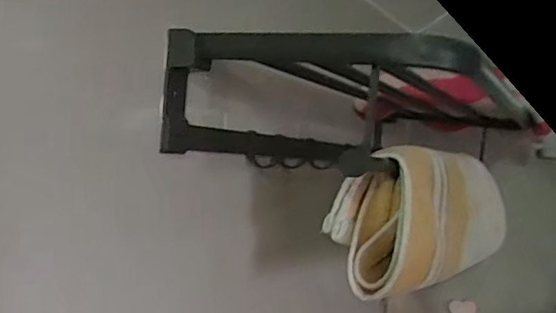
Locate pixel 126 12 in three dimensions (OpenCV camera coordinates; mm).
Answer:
(-110, -104, 392)

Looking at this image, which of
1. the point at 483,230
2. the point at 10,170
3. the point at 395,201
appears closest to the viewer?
the point at 10,170

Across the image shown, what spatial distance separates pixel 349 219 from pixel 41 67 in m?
0.26

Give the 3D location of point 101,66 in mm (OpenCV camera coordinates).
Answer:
(-127, -64, 389)

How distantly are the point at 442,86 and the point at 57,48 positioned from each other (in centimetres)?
40.9

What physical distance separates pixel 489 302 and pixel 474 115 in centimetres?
35.2

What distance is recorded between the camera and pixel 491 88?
1.848 feet

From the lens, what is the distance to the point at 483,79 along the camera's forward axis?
0.55 metres

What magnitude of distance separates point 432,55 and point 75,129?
0.821 feet

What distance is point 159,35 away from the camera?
0.39 meters

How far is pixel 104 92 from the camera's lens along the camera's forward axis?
391 millimetres

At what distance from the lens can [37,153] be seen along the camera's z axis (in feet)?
1.25

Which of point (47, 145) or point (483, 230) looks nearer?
point (47, 145)

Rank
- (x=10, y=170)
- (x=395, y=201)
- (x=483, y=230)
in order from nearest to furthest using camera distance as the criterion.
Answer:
(x=10, y=170) → (x=395, y=201) → (x=483, y=230)

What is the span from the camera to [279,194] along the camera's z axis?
2.481ft

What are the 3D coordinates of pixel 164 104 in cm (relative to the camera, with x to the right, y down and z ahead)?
(-8.3, -3.8, 39.5)

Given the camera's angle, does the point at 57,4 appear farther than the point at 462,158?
No

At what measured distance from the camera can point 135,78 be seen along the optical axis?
1.289 feet

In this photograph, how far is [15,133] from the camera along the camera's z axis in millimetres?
377

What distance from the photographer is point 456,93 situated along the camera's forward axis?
1.979ft

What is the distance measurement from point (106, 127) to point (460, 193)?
1.059ft

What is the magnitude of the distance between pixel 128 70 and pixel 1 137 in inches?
3.85

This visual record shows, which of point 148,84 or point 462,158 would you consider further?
point 462,158
